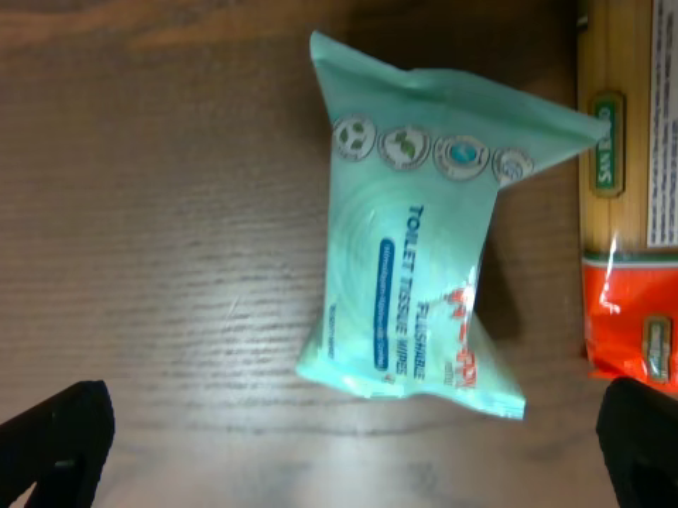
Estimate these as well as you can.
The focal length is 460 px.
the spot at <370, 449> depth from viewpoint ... 20.6 cm
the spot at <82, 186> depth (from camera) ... 18.5 cm
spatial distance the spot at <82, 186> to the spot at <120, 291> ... 4.5 cm
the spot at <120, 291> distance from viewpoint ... 19.7 cm
